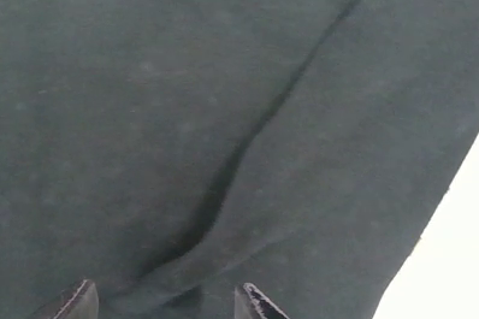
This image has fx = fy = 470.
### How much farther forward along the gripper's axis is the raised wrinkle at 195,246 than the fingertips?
0.031 meters

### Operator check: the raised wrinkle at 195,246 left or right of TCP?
Right

